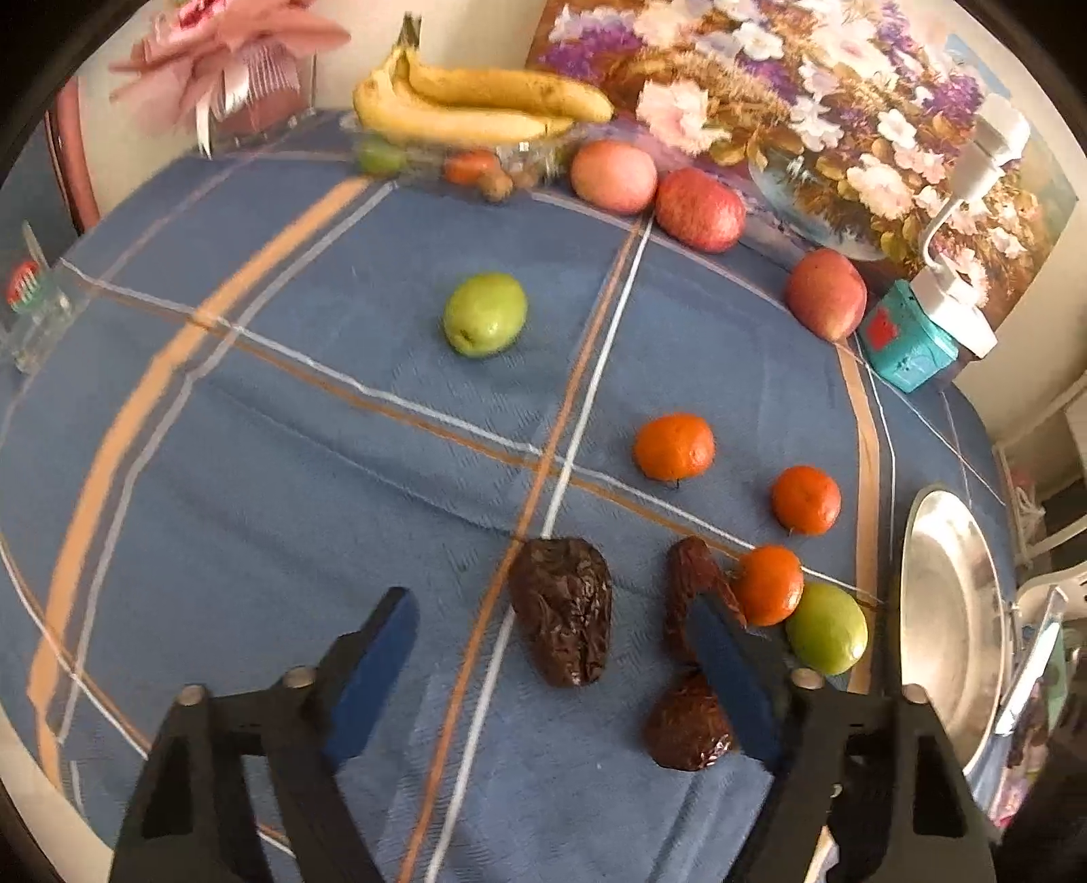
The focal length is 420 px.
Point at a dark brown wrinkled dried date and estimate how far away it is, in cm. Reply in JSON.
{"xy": [560, 581], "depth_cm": 13.7}
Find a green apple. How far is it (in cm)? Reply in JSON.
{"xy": [488, 308], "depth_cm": 18.2}
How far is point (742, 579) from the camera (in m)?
0.17
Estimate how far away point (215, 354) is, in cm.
16.7
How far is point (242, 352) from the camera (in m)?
0.17
